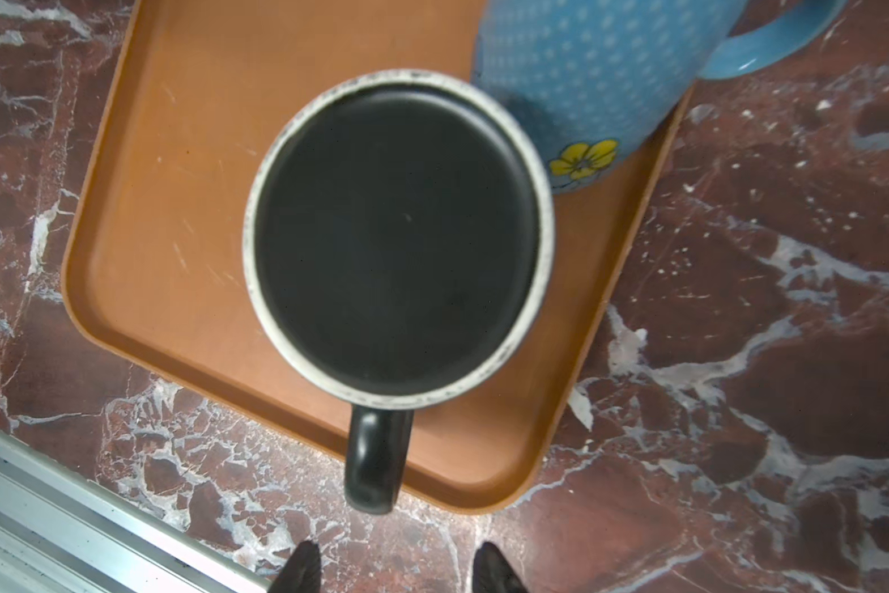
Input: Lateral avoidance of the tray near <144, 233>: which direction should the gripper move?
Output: Right
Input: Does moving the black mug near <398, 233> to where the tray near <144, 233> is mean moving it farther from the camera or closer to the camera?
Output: Farther
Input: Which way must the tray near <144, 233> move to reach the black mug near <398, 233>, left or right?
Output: Right
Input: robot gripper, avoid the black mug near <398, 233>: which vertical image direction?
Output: Down
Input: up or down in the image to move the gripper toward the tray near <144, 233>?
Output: Up
